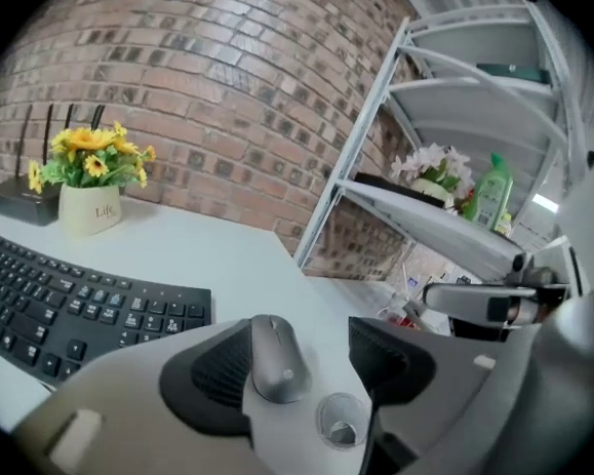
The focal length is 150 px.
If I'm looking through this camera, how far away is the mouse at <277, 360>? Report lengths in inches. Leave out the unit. 4.8
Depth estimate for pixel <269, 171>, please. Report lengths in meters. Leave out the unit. 0.452
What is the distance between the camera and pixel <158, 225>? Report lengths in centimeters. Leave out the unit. 27.1
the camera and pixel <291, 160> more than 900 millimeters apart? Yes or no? No.
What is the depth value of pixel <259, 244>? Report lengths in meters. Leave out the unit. 0.406
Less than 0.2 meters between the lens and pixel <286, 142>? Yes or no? No.
